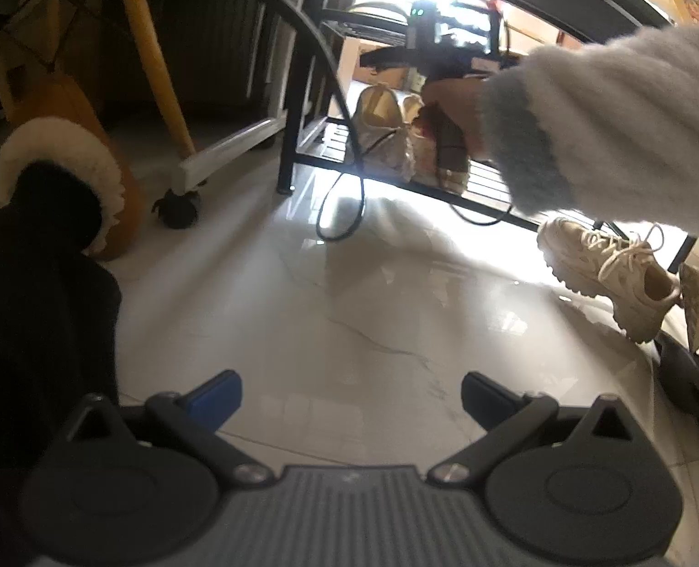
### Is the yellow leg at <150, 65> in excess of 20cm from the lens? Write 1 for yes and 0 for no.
1

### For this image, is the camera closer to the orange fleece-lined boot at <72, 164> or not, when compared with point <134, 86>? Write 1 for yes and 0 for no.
1

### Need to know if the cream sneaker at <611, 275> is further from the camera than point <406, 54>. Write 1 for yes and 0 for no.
1

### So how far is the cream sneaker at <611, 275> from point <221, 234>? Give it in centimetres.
48.1

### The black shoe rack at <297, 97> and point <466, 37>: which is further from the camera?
black shoe rack at <297, 97>

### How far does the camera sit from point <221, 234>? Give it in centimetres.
35.3

